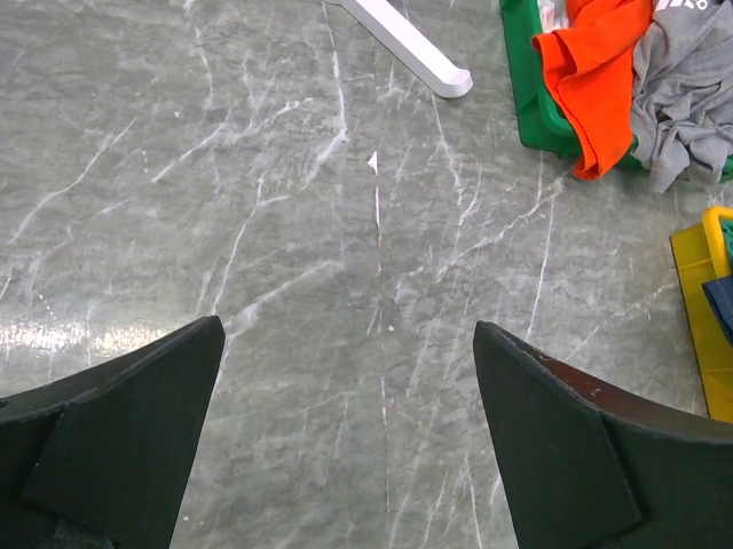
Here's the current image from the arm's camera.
the orange cloth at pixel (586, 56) left-right relation to gripper = right
